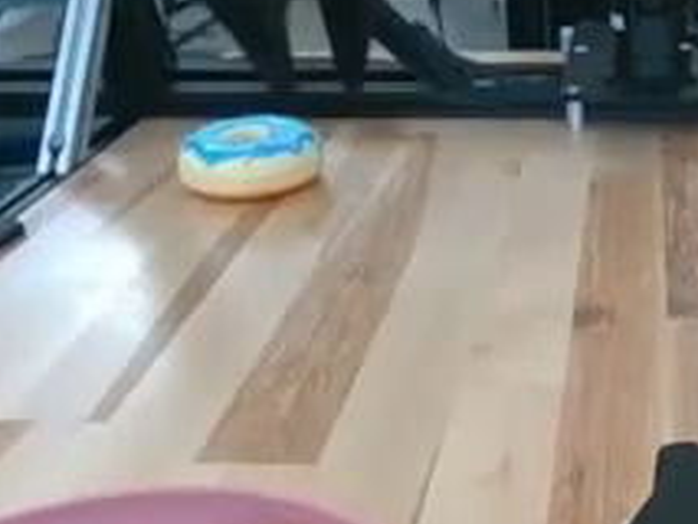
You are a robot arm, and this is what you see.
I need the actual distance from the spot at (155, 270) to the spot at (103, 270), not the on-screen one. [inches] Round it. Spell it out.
One inch.
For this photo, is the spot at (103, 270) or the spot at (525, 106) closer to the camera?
The spot at (103, 270).
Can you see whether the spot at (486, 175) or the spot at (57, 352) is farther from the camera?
The spot at (486, 175).
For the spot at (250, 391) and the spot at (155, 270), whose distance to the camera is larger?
The spot at (155, 270).
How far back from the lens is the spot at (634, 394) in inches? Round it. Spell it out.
Sixteen inches.
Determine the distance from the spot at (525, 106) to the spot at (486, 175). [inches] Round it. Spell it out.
Four inches.
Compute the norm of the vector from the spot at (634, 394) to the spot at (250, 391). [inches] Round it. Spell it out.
Six inches.
